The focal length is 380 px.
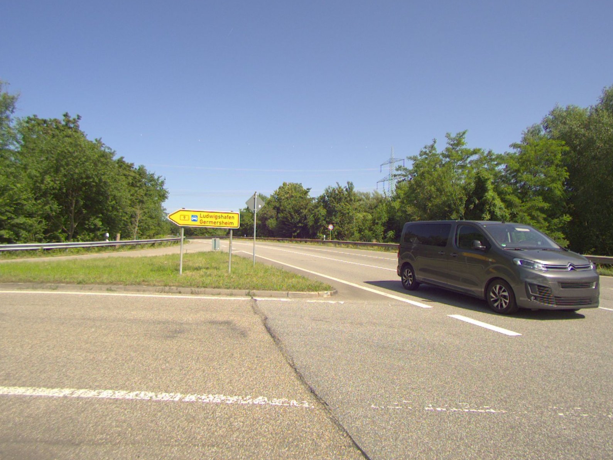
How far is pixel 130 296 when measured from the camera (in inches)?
315

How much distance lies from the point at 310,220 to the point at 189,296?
4958 cm

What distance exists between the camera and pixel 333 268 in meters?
15.9

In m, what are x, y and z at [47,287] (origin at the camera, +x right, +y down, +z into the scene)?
(-6.17, 1.31, 8.73)

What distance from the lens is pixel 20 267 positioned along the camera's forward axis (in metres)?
11.1

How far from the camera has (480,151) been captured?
41.1 metres

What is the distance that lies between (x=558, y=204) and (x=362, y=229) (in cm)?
2258

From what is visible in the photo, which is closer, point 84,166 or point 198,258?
point 198,258

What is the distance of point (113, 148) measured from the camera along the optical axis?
31.2 m

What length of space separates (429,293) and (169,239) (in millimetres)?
35947

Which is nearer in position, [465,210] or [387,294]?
[387,294]

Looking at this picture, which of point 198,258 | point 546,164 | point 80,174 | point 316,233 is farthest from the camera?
point 316,233

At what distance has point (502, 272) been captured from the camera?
790 centimetres

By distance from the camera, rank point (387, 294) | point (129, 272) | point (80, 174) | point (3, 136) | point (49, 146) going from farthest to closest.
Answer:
1. point (3, 136)
2. point (49, 146)
3. point (80, 174)
4. point (129, 272)
5. point (387, 294)

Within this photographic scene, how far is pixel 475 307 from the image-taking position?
8076 millimetres

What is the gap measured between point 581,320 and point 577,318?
9 cm

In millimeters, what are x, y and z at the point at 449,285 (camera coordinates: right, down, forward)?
(3369, 1270, 9178)

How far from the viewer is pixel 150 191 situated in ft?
246

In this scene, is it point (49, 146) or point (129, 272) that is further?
point (49, 146)

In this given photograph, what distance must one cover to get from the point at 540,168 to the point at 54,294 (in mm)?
33920

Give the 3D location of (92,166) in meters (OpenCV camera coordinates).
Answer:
(-17.70, -5.09, 30.63)

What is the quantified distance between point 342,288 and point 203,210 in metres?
5.04

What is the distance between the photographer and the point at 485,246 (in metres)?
8.42
